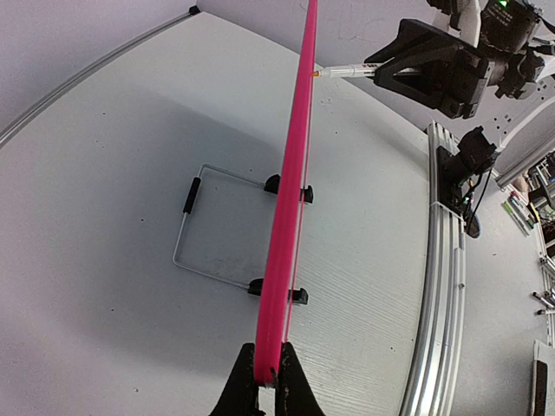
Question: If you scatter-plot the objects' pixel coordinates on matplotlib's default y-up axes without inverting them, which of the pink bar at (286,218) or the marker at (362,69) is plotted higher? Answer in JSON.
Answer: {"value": "the pink bar"}

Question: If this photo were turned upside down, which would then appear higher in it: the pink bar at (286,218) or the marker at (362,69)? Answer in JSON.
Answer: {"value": "the pink bar"}

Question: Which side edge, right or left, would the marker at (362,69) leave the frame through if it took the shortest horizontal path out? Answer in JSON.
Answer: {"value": "right"}

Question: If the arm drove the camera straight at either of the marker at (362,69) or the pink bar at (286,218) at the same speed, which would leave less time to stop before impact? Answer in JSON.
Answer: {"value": "the pink bar"}

